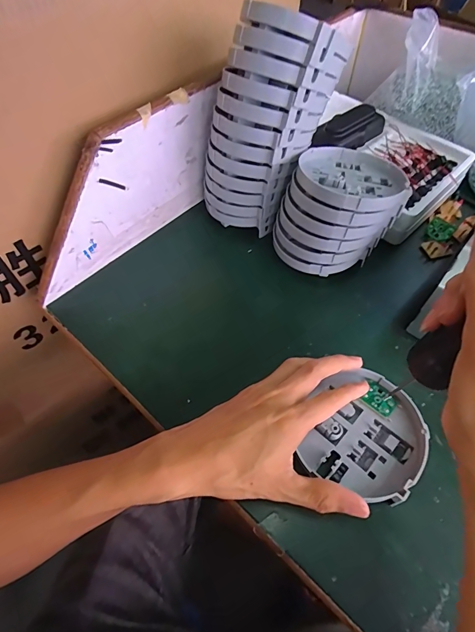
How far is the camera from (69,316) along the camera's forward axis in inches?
16.11

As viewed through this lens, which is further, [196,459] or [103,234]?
[103,234]

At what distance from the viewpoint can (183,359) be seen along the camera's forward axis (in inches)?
19.41

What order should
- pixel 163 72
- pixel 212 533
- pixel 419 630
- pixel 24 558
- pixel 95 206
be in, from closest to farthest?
pixel 419 630 → pixel 24 558 → pixel 95 206 → pixel 163 72 → pixel 212 533

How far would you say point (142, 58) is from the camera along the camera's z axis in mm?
361

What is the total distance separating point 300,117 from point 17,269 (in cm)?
32.5

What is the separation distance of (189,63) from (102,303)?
0.972 ft

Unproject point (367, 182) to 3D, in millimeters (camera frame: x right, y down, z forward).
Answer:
(130, -134, 354)

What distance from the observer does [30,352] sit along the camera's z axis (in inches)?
18.39

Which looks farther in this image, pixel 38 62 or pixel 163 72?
pixel 163 72

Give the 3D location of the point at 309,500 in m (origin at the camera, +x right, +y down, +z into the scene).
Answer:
(0.050, 0.129, 0.249)

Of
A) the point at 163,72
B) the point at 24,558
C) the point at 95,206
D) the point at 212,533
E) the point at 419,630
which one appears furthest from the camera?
the point at 212,533

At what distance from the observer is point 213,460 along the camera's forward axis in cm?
25.2

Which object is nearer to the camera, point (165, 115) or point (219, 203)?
point (165, 115)

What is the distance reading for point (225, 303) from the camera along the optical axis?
47.8 cm

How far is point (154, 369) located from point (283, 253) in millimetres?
232

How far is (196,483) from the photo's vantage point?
251mm

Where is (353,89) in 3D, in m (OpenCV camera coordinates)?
(0.197, -0.384, 0.602)

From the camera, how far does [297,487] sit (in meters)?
0.254

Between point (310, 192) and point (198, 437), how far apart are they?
24.4 cm

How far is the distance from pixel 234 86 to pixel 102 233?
19.5 cm

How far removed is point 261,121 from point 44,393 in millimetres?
476

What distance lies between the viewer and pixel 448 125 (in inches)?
17.41
